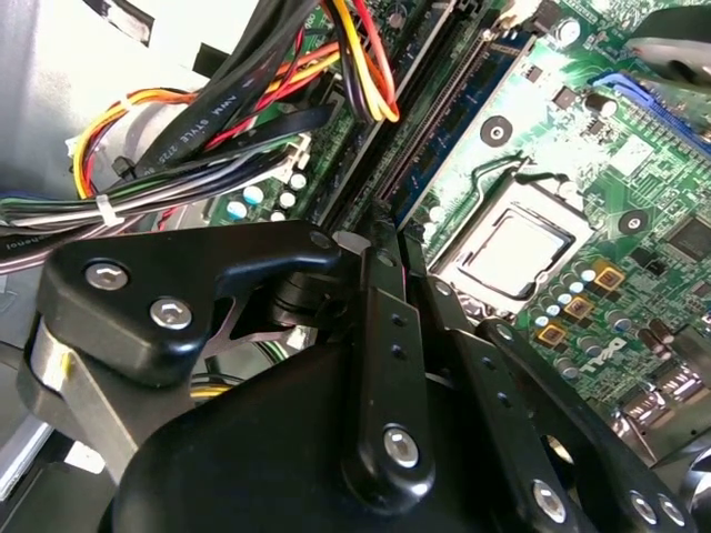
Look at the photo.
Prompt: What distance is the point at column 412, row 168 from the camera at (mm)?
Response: 166 mm

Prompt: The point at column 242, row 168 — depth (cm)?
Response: 12.5 cm

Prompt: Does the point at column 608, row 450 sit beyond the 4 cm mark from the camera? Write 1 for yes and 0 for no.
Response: 1

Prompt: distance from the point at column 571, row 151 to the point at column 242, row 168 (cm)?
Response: 12.3 cm

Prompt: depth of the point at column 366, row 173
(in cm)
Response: 16.7 cm

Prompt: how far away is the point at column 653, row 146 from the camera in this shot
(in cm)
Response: 16.7 cm

